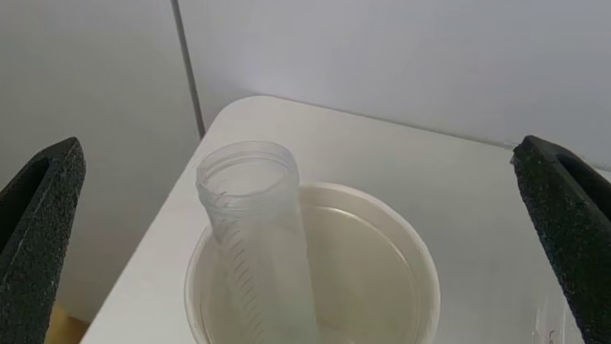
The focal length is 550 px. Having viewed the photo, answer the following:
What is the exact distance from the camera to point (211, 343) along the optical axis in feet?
0.579

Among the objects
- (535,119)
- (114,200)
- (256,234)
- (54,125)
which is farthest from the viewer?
(114,200)

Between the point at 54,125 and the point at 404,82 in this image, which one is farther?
the point at 54,125

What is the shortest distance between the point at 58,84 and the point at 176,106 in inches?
4.89

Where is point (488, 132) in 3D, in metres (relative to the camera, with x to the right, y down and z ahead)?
(0.107, -0.023, 0.332)

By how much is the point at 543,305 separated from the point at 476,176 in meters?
0.083

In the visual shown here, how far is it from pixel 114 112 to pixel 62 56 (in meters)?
0.061

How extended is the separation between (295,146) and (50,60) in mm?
231

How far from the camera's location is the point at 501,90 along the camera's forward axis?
30.6 centimetres

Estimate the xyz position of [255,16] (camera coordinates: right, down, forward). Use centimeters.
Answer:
(-2.9, -9.0, 31.4)

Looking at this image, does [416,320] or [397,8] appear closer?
[416,320]

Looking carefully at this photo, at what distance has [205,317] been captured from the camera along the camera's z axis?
0.596 ft

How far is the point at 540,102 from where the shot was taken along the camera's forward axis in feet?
1.000

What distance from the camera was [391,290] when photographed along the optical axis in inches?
7.63

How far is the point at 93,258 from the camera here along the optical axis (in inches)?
29.39

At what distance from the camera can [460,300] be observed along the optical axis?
0.924ft

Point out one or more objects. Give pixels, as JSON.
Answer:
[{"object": "empty tube", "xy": [261, 252]}]

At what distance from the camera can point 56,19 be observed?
378 mm
